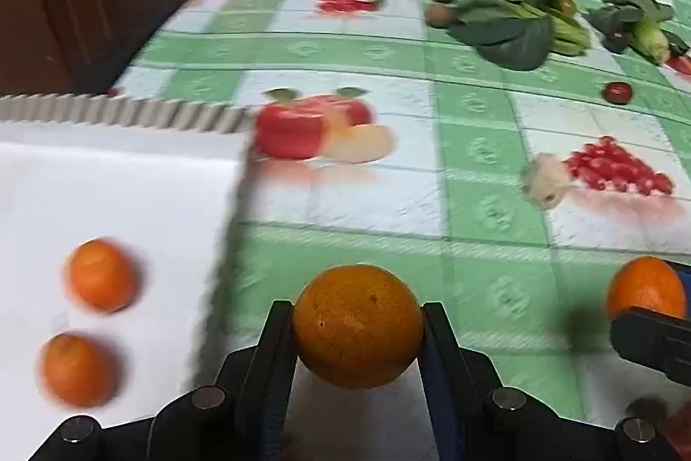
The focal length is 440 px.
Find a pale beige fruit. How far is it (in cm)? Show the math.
Pixel: (366, 142)
Edges: (326, 146), (395, 141)
Span in the image = √((395 - 326)² + (146 - 141)²) = 69 px
Physical span ≈ 4.1 cm
Distance = focal length · physical span / span in the image = 440 · 4.1 / 69 = 26.1 cm
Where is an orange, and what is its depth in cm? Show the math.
Pixel: (358, 323)
Edges: (293, 326), (422, 326)
Span in the image = 422 - 293 = 129 px
Physical span ≈ 3.2 cm
Distance = focal length · physical span / span in the image = 440 · 3.2 / 129 = 10.9 cm
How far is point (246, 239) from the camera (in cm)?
21.3
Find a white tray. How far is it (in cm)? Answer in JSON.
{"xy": [7, 184], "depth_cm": 20.9}
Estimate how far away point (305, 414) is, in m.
0.16
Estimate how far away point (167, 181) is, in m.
0.23
